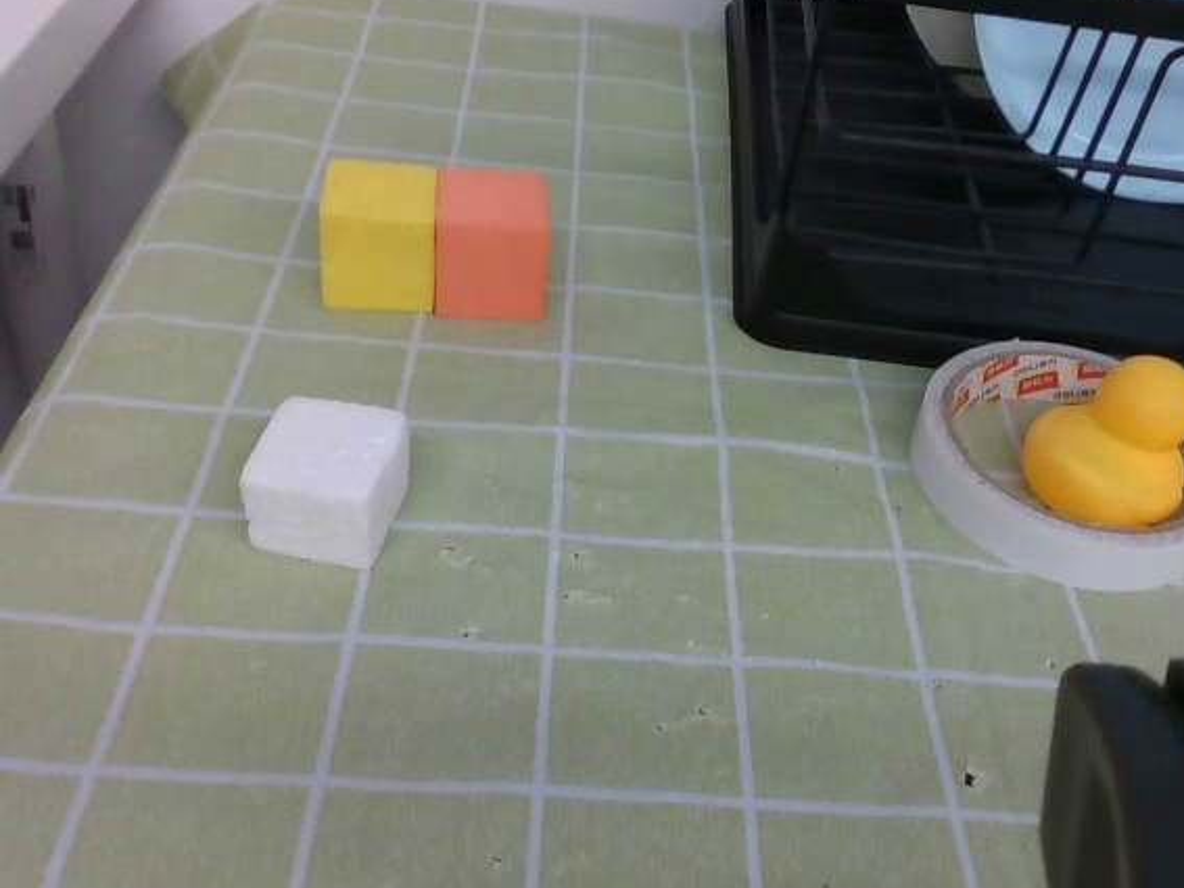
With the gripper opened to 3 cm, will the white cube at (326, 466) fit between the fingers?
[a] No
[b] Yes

[a] No

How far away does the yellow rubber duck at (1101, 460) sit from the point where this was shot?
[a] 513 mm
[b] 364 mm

[b] 364 mm

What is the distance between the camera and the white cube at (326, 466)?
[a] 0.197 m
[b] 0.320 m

[b] 0.320 m

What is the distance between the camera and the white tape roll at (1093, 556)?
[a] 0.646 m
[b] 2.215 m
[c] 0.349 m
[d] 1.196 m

[c] 0.349 m

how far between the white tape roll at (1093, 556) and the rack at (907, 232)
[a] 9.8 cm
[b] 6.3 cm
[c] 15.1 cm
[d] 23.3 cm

[c] 15.1 cm

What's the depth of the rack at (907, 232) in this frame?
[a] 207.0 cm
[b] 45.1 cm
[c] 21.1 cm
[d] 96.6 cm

[b] 45.1 cm

